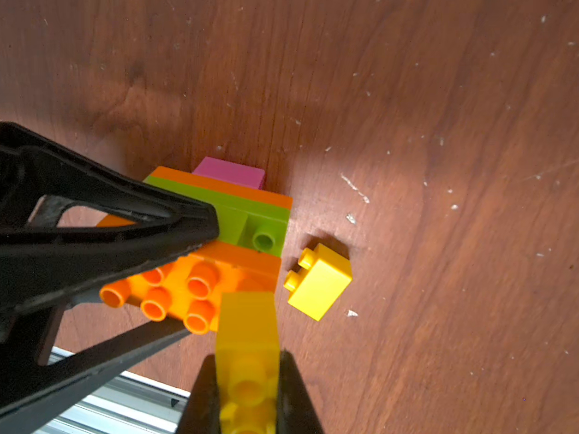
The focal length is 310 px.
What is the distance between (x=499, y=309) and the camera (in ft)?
0.576

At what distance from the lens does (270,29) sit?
13.0 centimetres

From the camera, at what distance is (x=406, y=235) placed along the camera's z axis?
0.163 metres

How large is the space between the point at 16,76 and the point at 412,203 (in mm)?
214

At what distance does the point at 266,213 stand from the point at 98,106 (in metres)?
0.108

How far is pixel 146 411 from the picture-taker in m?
0.248

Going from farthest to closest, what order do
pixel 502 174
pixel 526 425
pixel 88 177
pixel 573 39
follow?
pixel 526 425 → pixel 502 174 → pixel 573 39 → pixel 88 177

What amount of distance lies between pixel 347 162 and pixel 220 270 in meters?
0.079

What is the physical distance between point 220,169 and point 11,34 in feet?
0.416

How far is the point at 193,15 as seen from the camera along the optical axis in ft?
0.425

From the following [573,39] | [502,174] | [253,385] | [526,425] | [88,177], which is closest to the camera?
[253,385]

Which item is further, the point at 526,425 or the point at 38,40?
the point at 526,425

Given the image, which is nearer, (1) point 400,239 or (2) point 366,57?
(2) point 366,57

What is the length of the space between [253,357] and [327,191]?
9.7cm

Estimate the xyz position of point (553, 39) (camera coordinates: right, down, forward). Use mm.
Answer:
(98, -63, 126)

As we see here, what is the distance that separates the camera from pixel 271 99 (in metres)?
0.141

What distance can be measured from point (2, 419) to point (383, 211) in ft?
0.536

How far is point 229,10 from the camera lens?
128 millimetres

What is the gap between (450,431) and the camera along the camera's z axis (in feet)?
0.711

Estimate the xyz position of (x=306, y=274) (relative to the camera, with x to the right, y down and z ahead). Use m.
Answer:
(0.007, 0.026, 0.161)

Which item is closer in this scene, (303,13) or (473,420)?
(303,13)

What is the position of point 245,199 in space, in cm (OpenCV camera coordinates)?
(-1.9, -0.7, 12.5)

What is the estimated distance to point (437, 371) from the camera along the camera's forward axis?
197 millimetres
